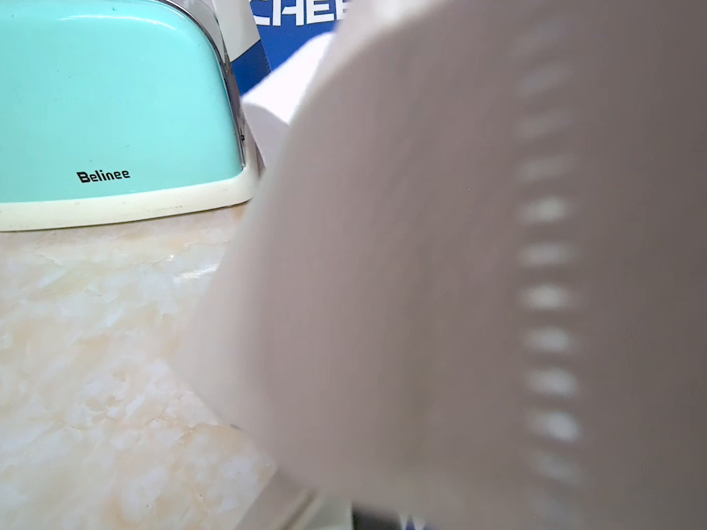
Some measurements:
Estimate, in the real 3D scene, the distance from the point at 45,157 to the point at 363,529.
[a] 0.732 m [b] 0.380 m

b

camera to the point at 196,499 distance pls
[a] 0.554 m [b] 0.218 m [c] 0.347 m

b

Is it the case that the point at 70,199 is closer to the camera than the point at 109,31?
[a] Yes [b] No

b

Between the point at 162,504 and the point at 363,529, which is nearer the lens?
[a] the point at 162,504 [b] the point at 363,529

b

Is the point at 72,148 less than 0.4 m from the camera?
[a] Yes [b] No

a

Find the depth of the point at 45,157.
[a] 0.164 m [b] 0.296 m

b

